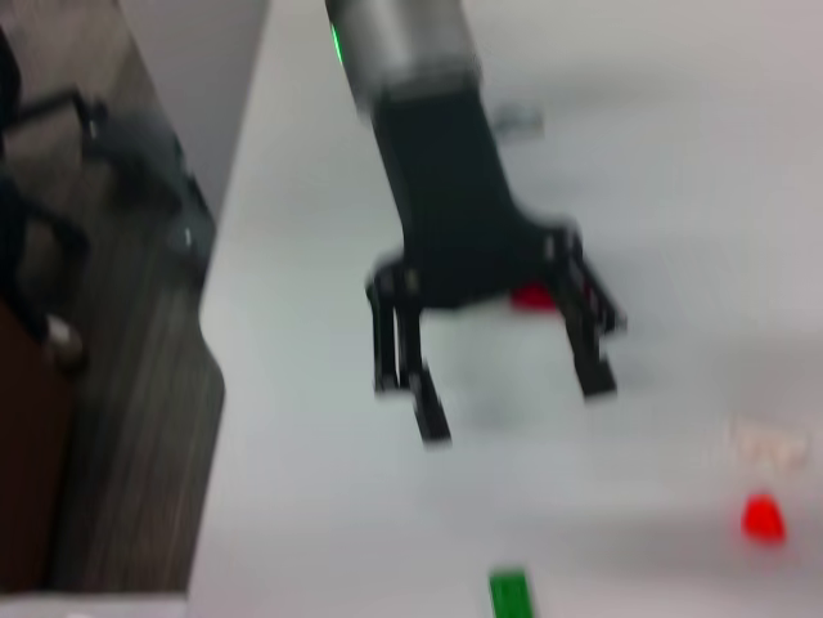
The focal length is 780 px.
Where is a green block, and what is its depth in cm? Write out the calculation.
Location: (509, 586)
Edges: (491, 598), (528, 592)
Size in the image = √((528 - 491)² + (598 - 592)²) = 37 px
Physical size ≈ 1.6 cm
Depth = focal length × physical size / size in the image = 780 × 1.6 / 37 = 33.7 cm
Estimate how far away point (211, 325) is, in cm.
44.8
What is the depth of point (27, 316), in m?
1.25
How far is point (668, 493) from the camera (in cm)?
36.3
